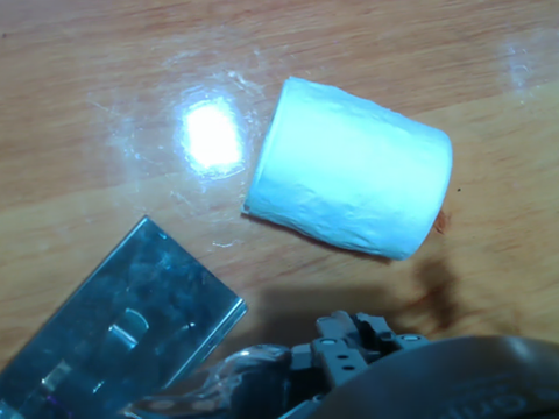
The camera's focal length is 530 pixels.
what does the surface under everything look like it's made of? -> It looks like wood, or a wood-grain finish.
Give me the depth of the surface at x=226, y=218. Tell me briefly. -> Estimated at 15.3 inches.
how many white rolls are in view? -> Just one.
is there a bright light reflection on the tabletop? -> Yes, there's a bright glare spot on the tabletop.
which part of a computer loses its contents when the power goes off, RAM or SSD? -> RAM
